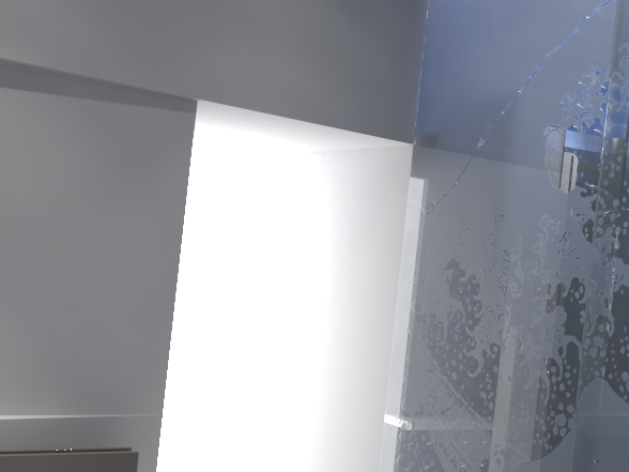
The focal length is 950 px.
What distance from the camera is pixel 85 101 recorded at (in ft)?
10.3

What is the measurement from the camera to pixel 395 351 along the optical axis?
12.4ft

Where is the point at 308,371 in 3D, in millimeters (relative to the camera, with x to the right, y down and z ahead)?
(-26, 624, 4357)

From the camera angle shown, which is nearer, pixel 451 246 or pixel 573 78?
pixel 573 78

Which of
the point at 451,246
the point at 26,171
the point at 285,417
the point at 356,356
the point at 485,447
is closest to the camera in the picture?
the point at 26,171

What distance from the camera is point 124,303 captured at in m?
3.24

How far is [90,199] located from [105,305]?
35 centimetres

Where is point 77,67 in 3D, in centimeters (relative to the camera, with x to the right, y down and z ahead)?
(-75, -54, 309)

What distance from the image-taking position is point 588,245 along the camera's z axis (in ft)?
9.75

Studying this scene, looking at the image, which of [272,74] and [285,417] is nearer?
[272,74]

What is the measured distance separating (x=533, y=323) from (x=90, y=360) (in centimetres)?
148

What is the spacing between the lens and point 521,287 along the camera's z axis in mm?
3209

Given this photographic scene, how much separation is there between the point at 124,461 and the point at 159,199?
88 cm

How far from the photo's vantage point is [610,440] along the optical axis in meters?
2.79

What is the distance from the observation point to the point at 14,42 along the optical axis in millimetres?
2976

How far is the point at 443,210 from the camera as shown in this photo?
11.8ft

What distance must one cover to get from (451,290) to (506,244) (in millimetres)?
327

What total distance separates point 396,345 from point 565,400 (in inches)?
36.5

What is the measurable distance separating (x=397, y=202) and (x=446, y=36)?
70 centimetres

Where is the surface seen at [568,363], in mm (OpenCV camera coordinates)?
(813, 408, 2990)

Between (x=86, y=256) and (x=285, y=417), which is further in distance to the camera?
(x=285, y=417)

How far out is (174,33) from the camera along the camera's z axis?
3.26m

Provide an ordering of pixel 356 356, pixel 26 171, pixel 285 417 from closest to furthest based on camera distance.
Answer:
1. pixel 26 171
2. pixel 356 356
3. pixel 285 417
